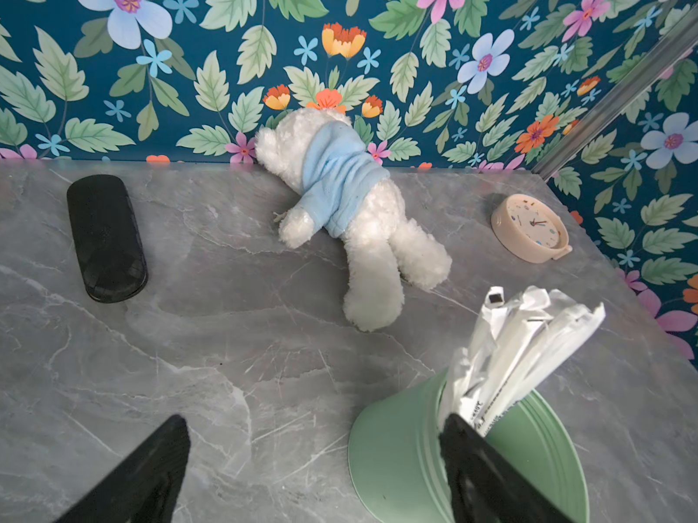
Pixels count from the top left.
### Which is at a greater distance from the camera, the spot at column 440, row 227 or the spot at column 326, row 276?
the spot at column 440, row 227

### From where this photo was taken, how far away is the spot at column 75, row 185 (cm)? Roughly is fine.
31 centimetres

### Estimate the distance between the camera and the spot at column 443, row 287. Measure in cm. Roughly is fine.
47 centimetres

